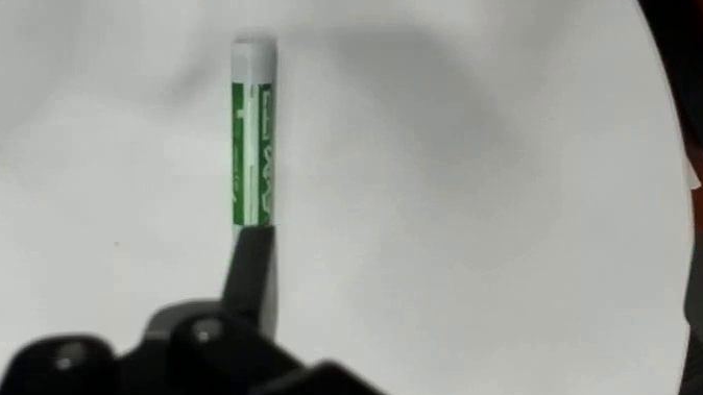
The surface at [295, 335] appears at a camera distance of 37 centimetres.
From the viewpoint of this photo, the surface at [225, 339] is 11 centimetres away.
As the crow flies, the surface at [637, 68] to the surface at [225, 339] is 28 centimetres.
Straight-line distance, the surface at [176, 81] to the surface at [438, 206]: 13 centimetres.
